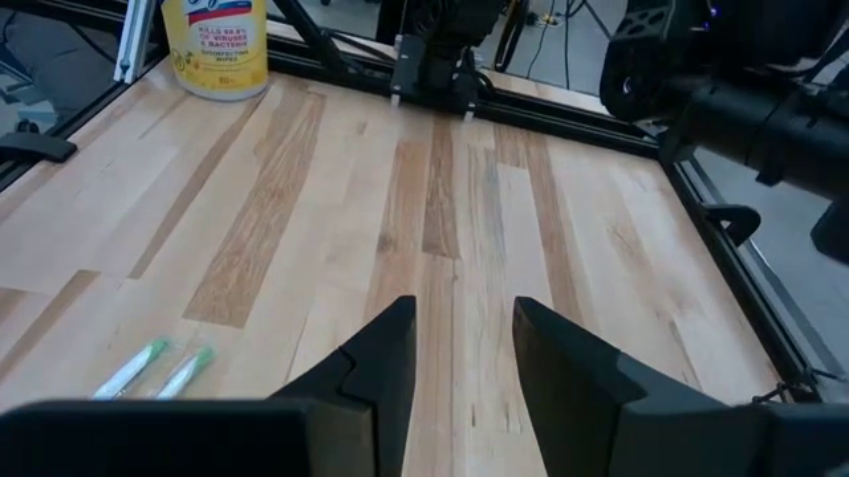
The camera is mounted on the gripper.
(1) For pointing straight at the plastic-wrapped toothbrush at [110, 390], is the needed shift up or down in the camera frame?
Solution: down
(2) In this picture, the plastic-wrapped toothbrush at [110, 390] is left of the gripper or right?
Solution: left
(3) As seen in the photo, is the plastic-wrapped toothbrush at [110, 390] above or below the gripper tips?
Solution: below
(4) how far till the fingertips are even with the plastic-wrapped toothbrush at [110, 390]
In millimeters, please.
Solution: 127
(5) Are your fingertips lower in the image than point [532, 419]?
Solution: no
